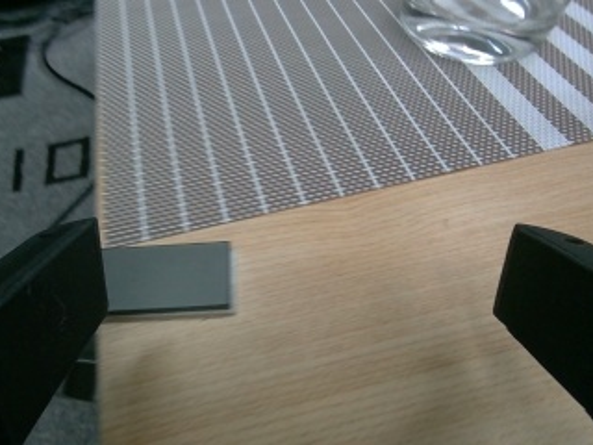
What's the distance from my viewpoint to the surface at (536,86)?

16.9 cm

Which has the larger depth value, the surface at (553,23) or the surface at (573,401)?

the surface at (553,23)

Compared with the surface at (334,271), is the surface at (204,34) closer to the camera? (Y/N)

N

